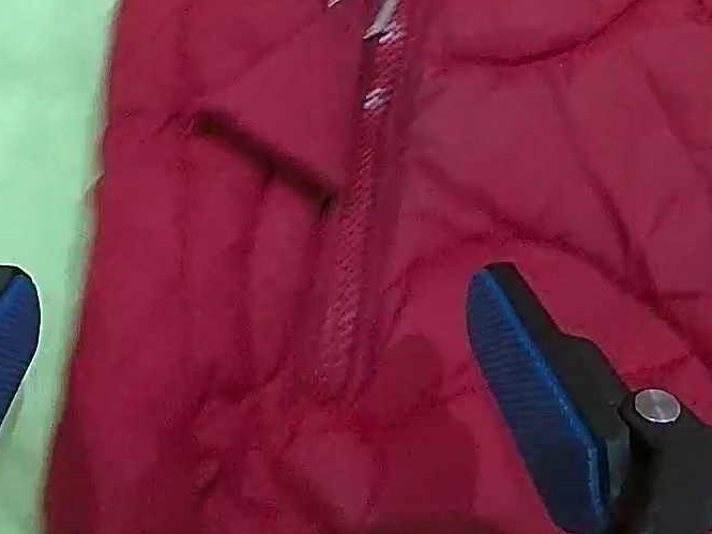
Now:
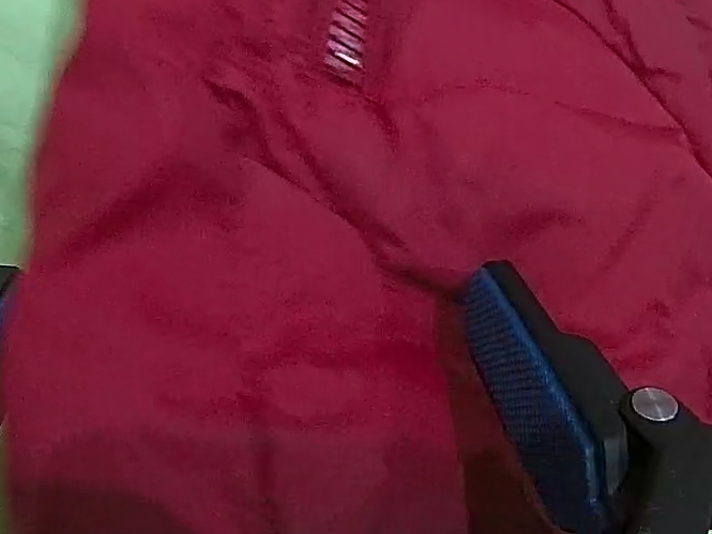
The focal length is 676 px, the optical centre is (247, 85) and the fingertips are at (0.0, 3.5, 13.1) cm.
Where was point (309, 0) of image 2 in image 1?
[296, 320]
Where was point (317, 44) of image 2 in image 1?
[301, 369]
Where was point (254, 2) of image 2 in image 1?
[235, 341]
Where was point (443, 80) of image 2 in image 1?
[433, 374]
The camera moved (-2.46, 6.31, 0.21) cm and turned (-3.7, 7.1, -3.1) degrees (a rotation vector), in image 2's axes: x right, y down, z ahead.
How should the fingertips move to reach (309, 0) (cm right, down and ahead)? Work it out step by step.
In image 1: (296, 320)
Lens distortion: small
Corrected for the turn = (296, 320) rotated by (3.7, -7.1, 3.1) degrees = (201, 272)
Parallax in y = 272 − 0 = 272 px
Pixels from centre = 272 − 85 = 187 px
Depth = (focal length × move down − pixels from centre × move ahead) ÷ parallax = (676 × 6.31 − 187 × 0.21) ÷ 272 = (4265.56 − 39.27) ÷ 272 = 4226.29 ÷ 272 = 15.5 cm
Right of the camera = (x − centre x) × depth ÷ focal length = (309 − 247) × 15.5 ÷ 676 = 1.4 cm
Down from the camera = (y − centre y) × depth ÷ focal length = (0 − 85) × 15.5 ÷ 676 = -1.9 cm
From the fingertips = (right, down, depth) − fingertips = (1.4, -1.9, 15.5) − (0.0, 3.5, 13.1) = (1.4, -5.4, 2.4) cm
If I closed now, would that point be between the fingertips? no
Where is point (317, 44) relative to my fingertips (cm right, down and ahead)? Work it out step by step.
In image 1: (301, 369)
Lens distortion: significant, but it mostly cancels in the depth
Corrected for the turn = (301, 369) rotated by (3.7, -7.1, 3.1) degrees = (203, 319)
Parallax in y = 319 − 44 = 275 px
Pixels from centre = 319 − 85 = 234 px
Depth = (focal length × move down − pixels from centre × move ahead) ÷ parallax = (676 × 6.31 − 234 × 0.21) ÷ 275 = (4265.56 − 49.14) ÷ 275 = 4216.42 ÷ 275 = 15.3 cm
Right of the camera = (x − centre x) × depth ÷ focal length = (317 − 247) × 15.3 ÷ 676 = 1.6 cm
Down from the camera = (y − centre y) × depth ÷ focal length = (44 − 85) × 15.3 ÷ 676 = -0.9 cm
From the fingertips = (right, down, depth) − fingertips = (1.6, -0.9, 15.3) − (0.0, 3.5, 13.1) = (1.6, -4.4, 2.2) cm
If I closed now, would that point be between the fingertips? no
